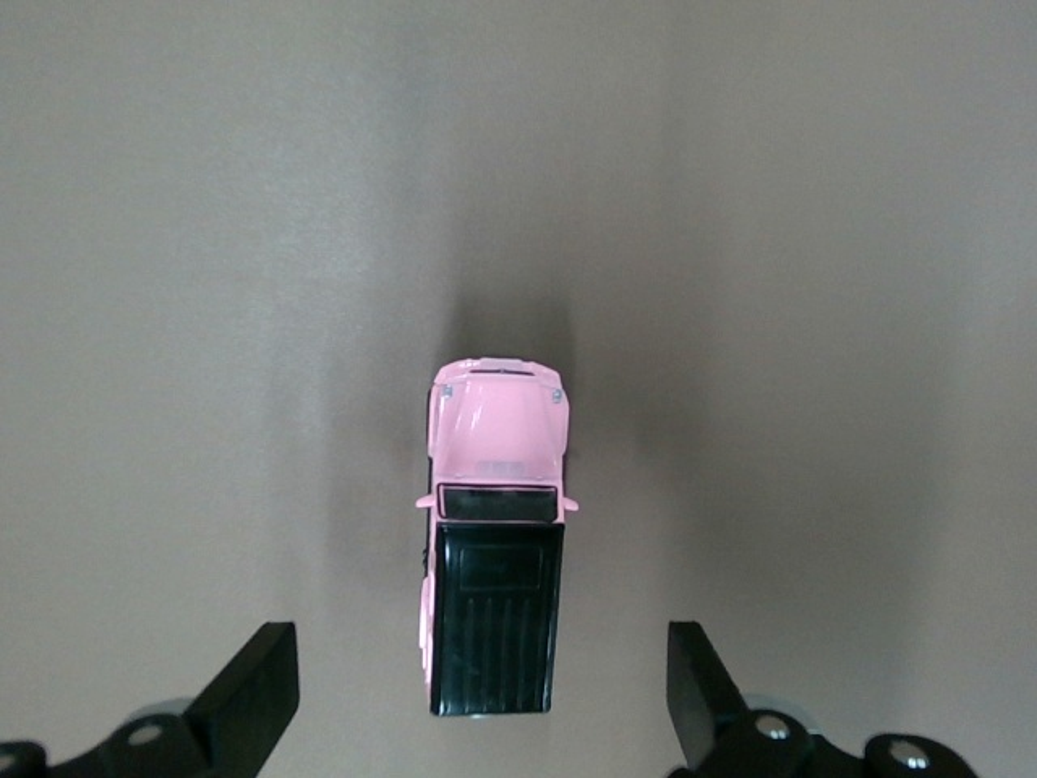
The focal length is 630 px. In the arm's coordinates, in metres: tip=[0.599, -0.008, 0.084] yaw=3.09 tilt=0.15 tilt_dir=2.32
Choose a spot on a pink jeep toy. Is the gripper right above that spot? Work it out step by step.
Pink jeep toy: at (498, 503)
Where the gripper would land: (477, 560)
Gap right in the image ≈ 0.007 m
Gap up in the image ≈ 0.015 m
Image right, in the arm's axes = (cos(yaw), sin(yaw)) = (cos(3.09), sin(3.09)) = (-0.999, 0.052)
Image up, in the arm's axes = (-sin(yaw), cos(yaw)) = (-0.052, -0.999)
Move = gap right × image right + gap up × image up = 0.007 × (-0.999, 0.052) + 0.015 × (-0.052, -0.999) = (-0.008, -0.015) m
Target = tip + move = (0.599, -0.008) + (-0.008, -0.015) = (0.591, -0.023) m
Distance to move = √((-0.008)² + (-0.015)²) = 0.017 m
Lined up (within 0.02 m)? 0.017 < 0.02, so yes
